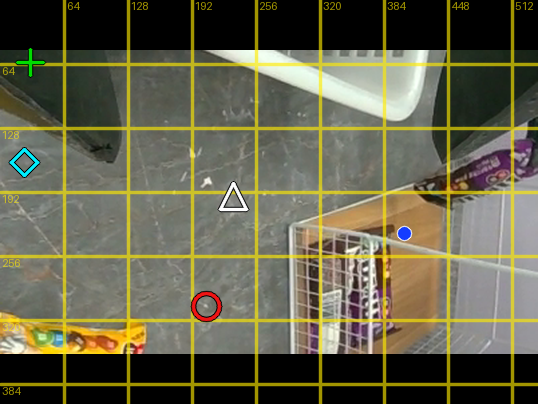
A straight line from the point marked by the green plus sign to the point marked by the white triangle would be 34 cm long.
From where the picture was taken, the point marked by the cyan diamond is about 31 cm away.
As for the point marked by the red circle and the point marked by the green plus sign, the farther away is the point marked by the red circle.
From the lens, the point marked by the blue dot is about 64 cm away.
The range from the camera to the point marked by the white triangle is 44 cm.
